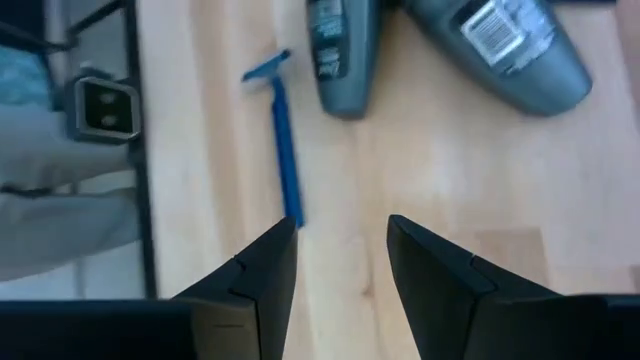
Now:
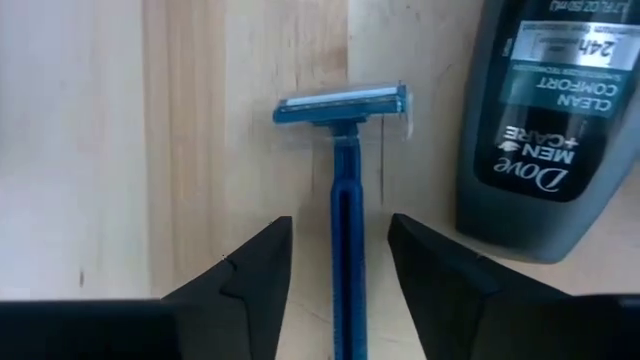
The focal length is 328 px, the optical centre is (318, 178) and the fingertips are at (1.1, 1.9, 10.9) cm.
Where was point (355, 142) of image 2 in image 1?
[277, 79]
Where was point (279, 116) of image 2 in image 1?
[244, 79]
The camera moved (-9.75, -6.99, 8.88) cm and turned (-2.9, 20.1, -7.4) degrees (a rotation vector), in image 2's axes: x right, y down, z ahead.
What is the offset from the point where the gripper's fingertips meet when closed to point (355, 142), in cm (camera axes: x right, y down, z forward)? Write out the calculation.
In image 1: (277, 79)
Lens distortion: small
Without the rotation = (277, 79) rotated by (2.9, -20.1, 7.4) degrees = (164, 35)
Parallax in x = 164 - 355 = -191 px
Pixels from centre = 164 - 318 = -154 px
Depth = (focal length · move right - pixels from centre · move ahead) / parallax = (328 · (-9.75) - (-154) · 8.88) / (-191) = (-3198 - (-1367.52)) / (-191) = -1830.48 / (-191) = 9.6 cm
Right of the camera = (x - centre x) · depth / focal length = (355 - 318) · 9.6 / 328 = 1.1 cm
Down from the camera = (y - centre y) · depth / focal length = (142 - 178) · 9.6 / 328 = -1.1 cm
Offset = (right, down, depth) - fingertips = (1.1, -1.1, 9.6) - (1.1, 1.9, 10.9) = (0.0, -3.0, -1.3) cm
Would the fingertips close on that exact spot? no
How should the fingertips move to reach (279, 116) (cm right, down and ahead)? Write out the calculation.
In image 1: (244, 79)
Lens distortion: small
Without the rotation = (244, 79) rotated by (2.9, -20.1, 7.4) degrees = (122, 25)
Parallax in x = 122 - 279 = -157 px
Pixels from centre = 122 - 318 = -196 px
Depth = (focal length · move right - pixels from centre · move ahead) / parallax = (328 · (-9.75) - (-196) · 8.88) / (-157) = (-3198 - (-1740.48)) / (-157) = -1457.52 / (-157) = 9.3 cm
Right of the camera = (x - centre x) · depth / focal length = (279 - 318) · 9.3 / 328 = -1.1 cm
Down from the camera = (y - centre y) · depth / focal length = (116 - 178) · 9.3 / 328 = -1.8 cm
Offset = (right, down, depth) - fingertips = (-1.1, -1.8, 9.3) - (1.1, 1.9, 10.9) = (-2.2, -3.7, -1.6) cm
Would the fingertips close on that exact spot? no
